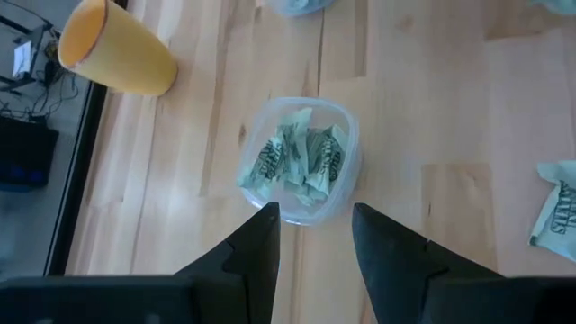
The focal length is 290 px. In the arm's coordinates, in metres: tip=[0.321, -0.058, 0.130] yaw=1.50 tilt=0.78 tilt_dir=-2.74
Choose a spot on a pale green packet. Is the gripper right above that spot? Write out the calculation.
Pale green packet: pixel (553, 237)
Where the gripper would land: (374, 240)
Gap right in the picture ≈ 0.103 m
Gap up in the picture ≈ -0.003 m
Picture right, in the arm's axes = (cos(yaw), sin(yaw)) = (cos(1.50), sin(1.50)) = (0.071, 0.997)
Picture up, in the arm's axes = (-sin(yaw), cos(yaw)) = (-0.997, 0.071)
Move = gap right × picture right + gap up × picture up = 0.103 × (0.071, 0.997) + (-0.003) × (-0.997, 0.071) = (0.010, 0.102) m
New position = tip + move = (0.321, -0.058) + (0.010, 0.102) = (0.331, 0.044) m
Length of the move = √(0.010² + 0.102²) = 0.102 m
Lined up (within 0.02 m)? 0.102 ≥ 0.02, so no
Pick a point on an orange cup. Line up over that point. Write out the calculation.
Orange cup: pixel (111, 50)
Where the gripper would land: (374, 240)
Gap right in the picture ≈ -0.231 m
Gap up in the picture ≈ 0.188 m
Picture right, in the arm's axes = (cos(yaw), sin(yaw)) = (cos(1.50), sin(1.50)) = (0.071, 0.997)
Picture up, in the arm's axes = (-sin(yaw), cos(yaw)) = (-0.997, 0.071)
Move = gap right × picture right + gap up × picture up = -0.231 × (0.071, 0.997) + 0.188 × (-0.997, 0.071) = (-0.204, -0.217) m
New position = tip + move = (0.321, -0.058) + (-0.204, -0.217) = (0.117, -0.275) m
Length of the move = √((-0.204)² + (-0.217)²) = 0.298 m
Lined up to begin with (within 0.02 m)? 0.298 ≥ 0.02, so no
